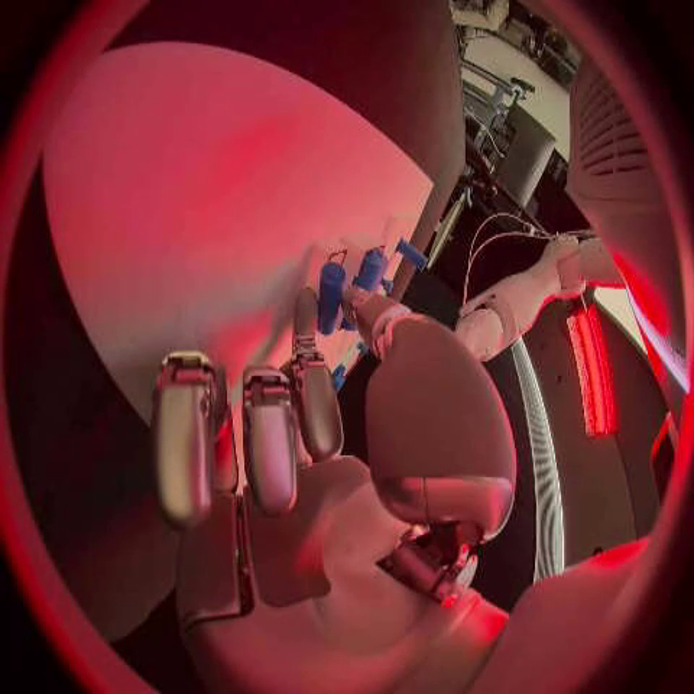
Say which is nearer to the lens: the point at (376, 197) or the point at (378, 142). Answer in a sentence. That would be the point at (378, 142).
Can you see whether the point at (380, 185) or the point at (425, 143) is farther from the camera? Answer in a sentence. The point at (425, 143) is more distant.
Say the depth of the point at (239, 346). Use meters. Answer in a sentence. That's 0.100 metres.
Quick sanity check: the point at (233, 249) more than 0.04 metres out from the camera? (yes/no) Yes.
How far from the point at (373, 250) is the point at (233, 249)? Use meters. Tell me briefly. Just about 0.104 metres.
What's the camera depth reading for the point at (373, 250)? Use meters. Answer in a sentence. It's 0.141 metres away.
